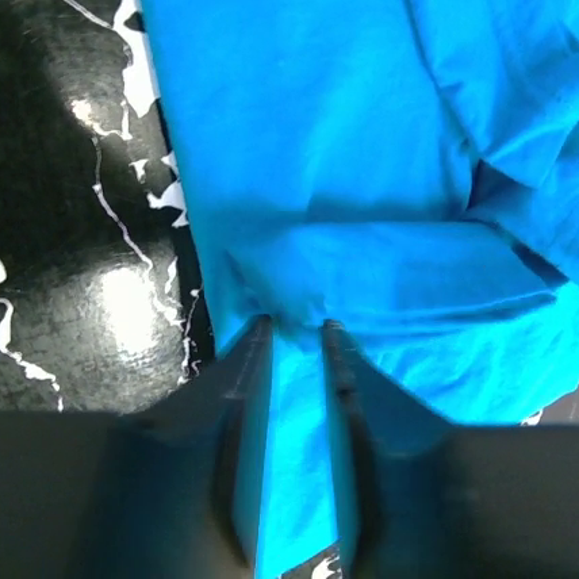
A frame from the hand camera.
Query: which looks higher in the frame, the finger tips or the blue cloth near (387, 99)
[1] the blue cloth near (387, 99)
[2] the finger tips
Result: [1]
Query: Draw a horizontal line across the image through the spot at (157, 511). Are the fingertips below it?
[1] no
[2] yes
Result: [1]
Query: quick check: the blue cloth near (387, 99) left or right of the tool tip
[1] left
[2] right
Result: [2]
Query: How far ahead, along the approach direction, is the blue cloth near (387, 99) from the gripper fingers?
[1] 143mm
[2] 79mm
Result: [2]
